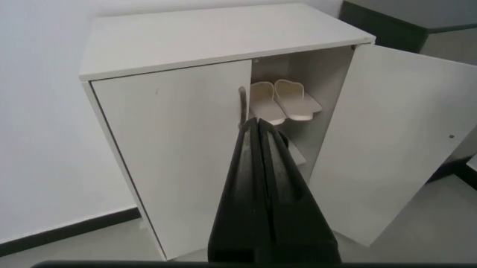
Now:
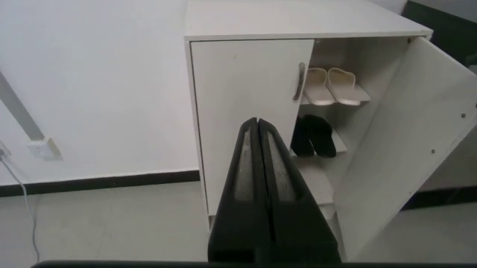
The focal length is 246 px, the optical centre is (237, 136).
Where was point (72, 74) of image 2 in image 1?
out of view
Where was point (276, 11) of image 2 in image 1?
[205, 26]
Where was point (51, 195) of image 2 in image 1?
out of view
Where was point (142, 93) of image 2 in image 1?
[63, 131]
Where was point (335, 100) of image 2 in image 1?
[286, 116]
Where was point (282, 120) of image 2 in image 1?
[230, 149]
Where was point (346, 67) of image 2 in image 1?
[293, 74]
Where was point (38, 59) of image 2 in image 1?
out of view
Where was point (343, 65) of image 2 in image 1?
[291, 73]
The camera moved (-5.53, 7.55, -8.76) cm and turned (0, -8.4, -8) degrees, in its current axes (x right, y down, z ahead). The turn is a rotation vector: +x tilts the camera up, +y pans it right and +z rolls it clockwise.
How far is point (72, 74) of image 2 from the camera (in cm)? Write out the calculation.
Match in image 1: out of view, so can't triangulate
Estimated depth ≈ 78.0 cm
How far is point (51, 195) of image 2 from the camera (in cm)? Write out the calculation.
Match in image 1: out of view, so can't triangulate
Estimated depth ≈ 111.0 cm
